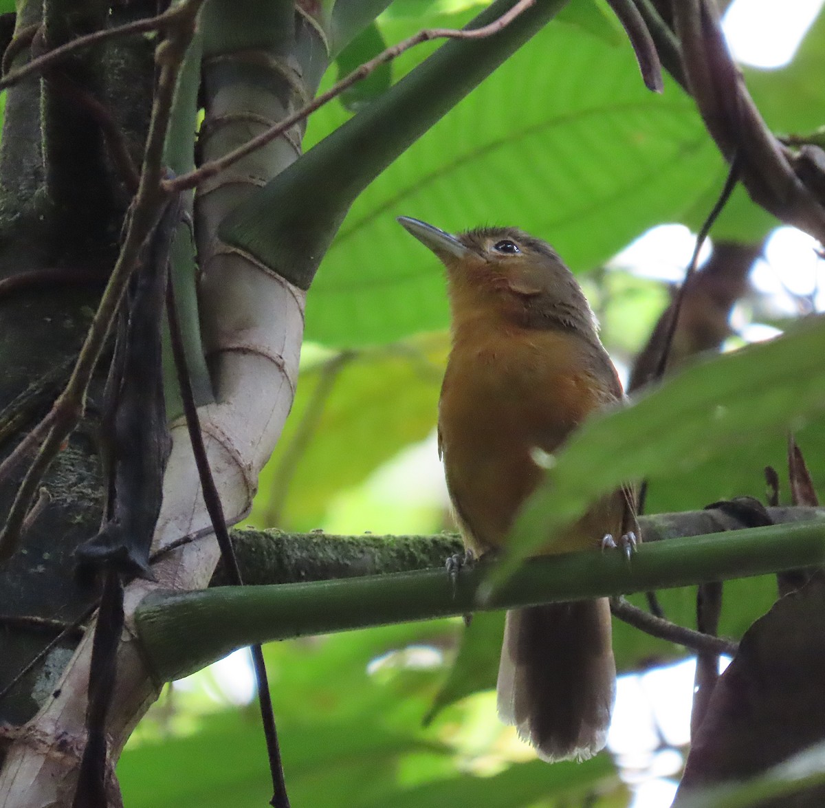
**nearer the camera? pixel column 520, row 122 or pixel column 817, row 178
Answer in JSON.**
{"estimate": "pixel column 817, row 178"}

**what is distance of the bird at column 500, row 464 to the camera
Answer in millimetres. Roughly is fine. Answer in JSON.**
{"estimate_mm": 392}

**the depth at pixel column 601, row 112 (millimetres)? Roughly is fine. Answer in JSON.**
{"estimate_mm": 439}

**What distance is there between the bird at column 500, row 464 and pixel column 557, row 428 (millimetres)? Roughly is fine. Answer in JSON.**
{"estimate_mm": 15}

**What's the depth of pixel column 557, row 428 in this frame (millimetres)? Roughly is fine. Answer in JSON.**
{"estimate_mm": 389}

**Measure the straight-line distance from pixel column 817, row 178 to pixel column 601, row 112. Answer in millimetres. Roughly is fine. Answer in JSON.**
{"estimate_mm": 90}

